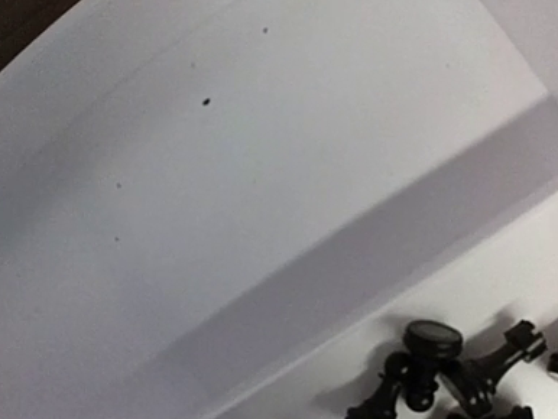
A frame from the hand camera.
Input: Which is at a greater distance from the camera, the surface at (289, 357) or the surface at (33, 265)?
Output: I'd go with the surface at (33, 265).
Input: Straight-line distance, the white partitioned plastic tray seen at (249, 124) to the surface at (127, 392), in cm? No need to be exact.
Output: It comes to 9 centimeters.
Input: Give me the range from the camera to the white partitioned plastic tray seen at (249, 124). In cm, please. No need to be exact.
Output: It's roughly 14 centimeters from the lens.
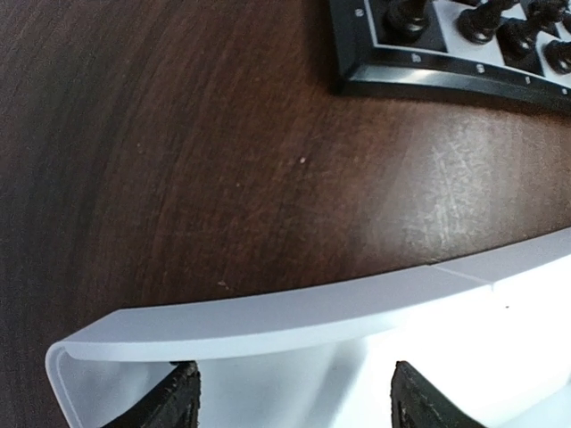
Input: Straight-line distance, the surface at (117, 342) to the small square black-and-grey checkered chessboard seen at (446, 73), in cm? No need to be exact.
Output: It comes to 14 centimeters.
Input: Give me the range from the camera to the small square black-and-grey checkered chessboard seen at (446, 73). In cm, please. No need to be exact.
Output: It's roughly 10 centimeters from the lens.
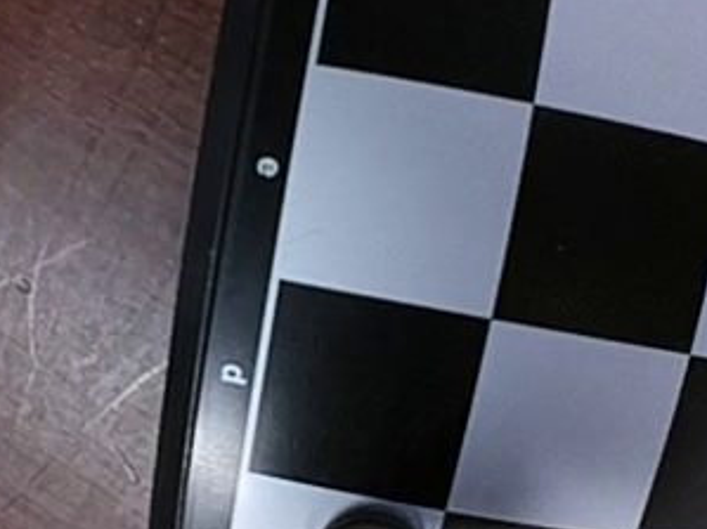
Input: Straight-line distance, the surface at (393, 121) to the surface at (261, 523), in cm? No need to be exact.
Output: It comes to 7 centimeters.
Input: Give me the range from the camera to the surface at (459, 376). In cm, please. No need to be exact.
Output: It's roughly 12 centimeters from the lens.
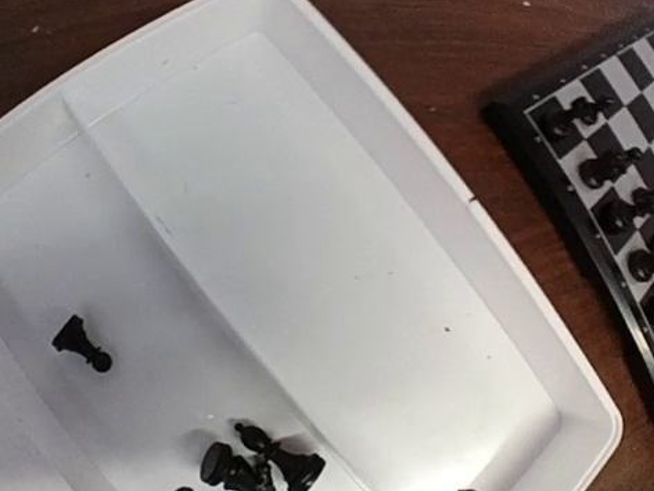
Input: Straight-line distance, the surface at (93, 369) to the surface at (499, 164), in cm? No need to be exact.
Output: It comes to 22 centimeters.
Input: Give me the range from the camera to the surface at (93, 369). In cm, please. No need to be exact.
Output: It's roughly 16 centimeters from the lens.
